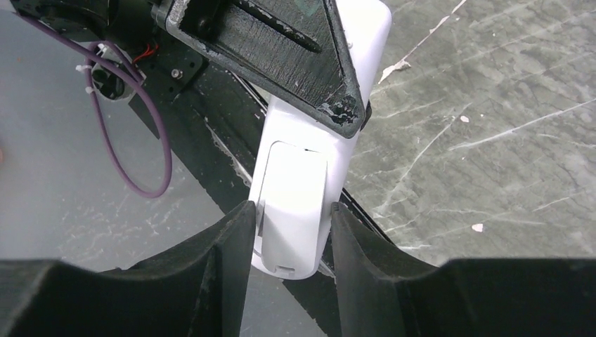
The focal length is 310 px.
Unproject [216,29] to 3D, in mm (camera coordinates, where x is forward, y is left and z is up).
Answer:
(121, 35, 55)

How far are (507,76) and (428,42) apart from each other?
7.9 centimetres

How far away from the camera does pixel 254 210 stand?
0.131m

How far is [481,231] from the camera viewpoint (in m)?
0.294

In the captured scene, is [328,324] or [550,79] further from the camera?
[328,324]

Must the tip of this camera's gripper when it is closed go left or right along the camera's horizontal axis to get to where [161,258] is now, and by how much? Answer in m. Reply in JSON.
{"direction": "left", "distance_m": 0.031}

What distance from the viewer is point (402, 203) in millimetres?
312

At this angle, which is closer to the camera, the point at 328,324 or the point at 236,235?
the point at 236,235

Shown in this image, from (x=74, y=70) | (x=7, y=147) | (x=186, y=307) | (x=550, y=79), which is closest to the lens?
(x=186, y=307)

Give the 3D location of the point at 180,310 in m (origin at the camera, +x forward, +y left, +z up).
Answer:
(0.056, 0.023, -0.027)

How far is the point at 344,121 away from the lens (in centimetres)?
12.2

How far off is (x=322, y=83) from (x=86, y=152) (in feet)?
1.374

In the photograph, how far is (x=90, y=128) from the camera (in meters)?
0.406

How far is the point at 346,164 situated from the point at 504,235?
0.773 feet

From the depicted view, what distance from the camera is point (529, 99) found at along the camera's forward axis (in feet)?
0.915

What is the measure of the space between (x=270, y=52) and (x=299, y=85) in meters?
0.017

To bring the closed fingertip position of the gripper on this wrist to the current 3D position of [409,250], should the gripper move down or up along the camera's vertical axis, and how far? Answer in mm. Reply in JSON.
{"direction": "down", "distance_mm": 67}

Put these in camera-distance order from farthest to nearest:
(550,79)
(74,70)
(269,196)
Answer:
1. (74,70)
2. (550,79)
3. (269,196)

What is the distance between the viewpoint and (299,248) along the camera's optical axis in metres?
0.143

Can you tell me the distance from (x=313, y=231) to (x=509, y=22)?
0.936ft

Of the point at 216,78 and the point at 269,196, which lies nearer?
the point at 269,196

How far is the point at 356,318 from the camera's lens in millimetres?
65

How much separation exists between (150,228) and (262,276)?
0.160 m

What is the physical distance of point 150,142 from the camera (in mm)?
382

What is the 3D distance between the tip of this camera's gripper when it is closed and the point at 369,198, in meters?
0.187

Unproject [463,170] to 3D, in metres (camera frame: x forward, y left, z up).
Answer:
(0.296, -0.156, -0.003)

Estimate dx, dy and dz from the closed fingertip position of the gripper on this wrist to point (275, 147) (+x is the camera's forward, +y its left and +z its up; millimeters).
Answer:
(-10, 7, 27)
